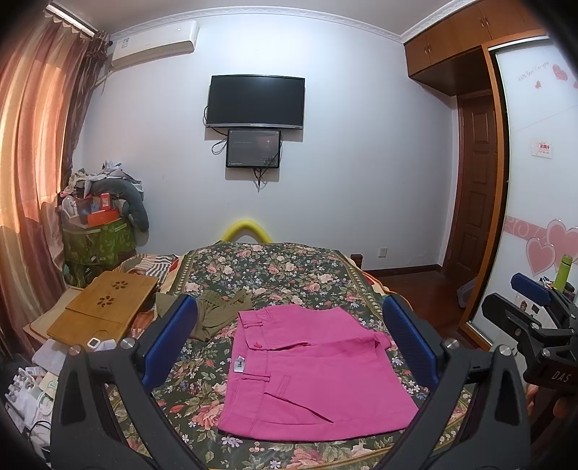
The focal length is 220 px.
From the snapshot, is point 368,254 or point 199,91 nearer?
point 199,91

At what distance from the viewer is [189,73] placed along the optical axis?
1337mm

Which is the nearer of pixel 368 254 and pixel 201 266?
pixel 201 266

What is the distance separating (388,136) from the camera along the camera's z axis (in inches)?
67.91

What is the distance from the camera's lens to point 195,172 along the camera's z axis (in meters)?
1.587

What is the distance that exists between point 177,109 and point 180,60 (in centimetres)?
49.2

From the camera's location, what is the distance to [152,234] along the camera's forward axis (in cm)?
165.2

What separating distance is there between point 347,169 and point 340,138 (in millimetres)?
264

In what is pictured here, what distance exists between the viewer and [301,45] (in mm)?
1388

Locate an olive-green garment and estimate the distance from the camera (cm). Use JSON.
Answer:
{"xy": [216, 314], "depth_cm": 63.4}

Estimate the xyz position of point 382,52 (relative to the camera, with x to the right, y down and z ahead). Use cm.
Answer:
(88.9, -174.5, 147.5)

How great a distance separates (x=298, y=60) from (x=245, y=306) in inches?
72.99

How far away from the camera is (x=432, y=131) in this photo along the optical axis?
1768 millimetres

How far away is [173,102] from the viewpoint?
1389 millimetres

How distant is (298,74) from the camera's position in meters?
1.474

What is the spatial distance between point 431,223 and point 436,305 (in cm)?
92.1

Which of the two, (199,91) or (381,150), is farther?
(381,150)

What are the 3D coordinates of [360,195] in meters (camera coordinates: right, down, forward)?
(0.606, -0.331, 1.836)

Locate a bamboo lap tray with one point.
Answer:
(105, 307)

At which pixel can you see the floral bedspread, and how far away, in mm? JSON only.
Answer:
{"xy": [274, 271], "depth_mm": 930}
